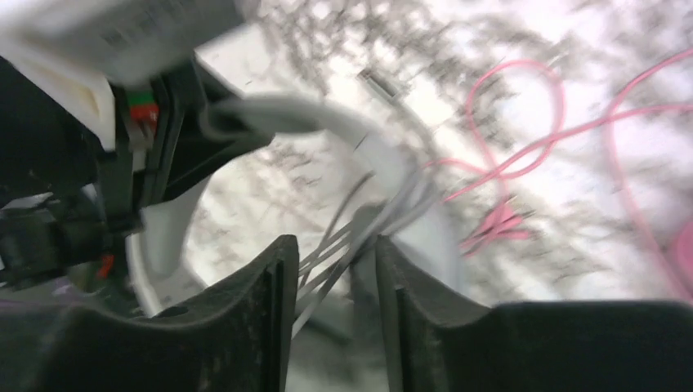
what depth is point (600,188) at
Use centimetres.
34.3 cm.
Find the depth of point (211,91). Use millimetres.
176 mm.
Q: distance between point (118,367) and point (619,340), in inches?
2.0 in.
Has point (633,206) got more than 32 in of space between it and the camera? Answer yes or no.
No.
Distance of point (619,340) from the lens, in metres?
0.031 m.
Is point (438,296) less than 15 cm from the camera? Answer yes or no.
Yes.
